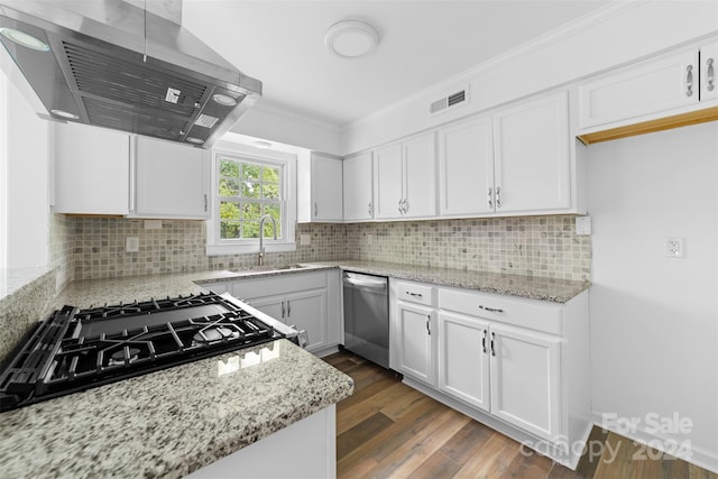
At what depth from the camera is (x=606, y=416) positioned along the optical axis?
74.9 inches

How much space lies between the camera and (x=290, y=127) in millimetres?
3010

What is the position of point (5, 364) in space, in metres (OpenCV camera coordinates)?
(-0.86, 0.30, 0.72)

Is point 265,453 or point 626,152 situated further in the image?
point 626,152

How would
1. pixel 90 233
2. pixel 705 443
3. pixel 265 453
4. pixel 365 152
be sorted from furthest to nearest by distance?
pixel 365 152 > pixel 90 233 > pixel 705 443 > pixel 265 453

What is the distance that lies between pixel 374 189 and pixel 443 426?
212 cm

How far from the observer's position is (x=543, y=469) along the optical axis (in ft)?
5.16

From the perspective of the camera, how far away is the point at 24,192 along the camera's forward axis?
129 centimetres

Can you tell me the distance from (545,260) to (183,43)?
7.84 ft

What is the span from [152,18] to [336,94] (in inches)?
68.4

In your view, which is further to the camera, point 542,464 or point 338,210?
point 338,210

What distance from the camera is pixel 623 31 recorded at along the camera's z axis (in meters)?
1.59

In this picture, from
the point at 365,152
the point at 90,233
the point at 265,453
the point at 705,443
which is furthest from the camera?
the point at 365,152

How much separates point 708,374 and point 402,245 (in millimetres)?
2245

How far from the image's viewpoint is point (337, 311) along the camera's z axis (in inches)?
117

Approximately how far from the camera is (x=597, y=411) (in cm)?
194

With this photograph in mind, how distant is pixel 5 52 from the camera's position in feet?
2.71

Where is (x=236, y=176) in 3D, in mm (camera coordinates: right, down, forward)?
(-1269, -649, 3092)

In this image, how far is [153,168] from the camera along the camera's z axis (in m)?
2.19

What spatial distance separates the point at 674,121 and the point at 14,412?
2671 mm

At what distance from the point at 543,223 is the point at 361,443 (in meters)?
1.91

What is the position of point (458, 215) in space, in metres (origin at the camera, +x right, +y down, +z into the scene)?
(0.78, -0.18, 2.35)

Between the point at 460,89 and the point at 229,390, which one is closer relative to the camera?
the point at 229,390
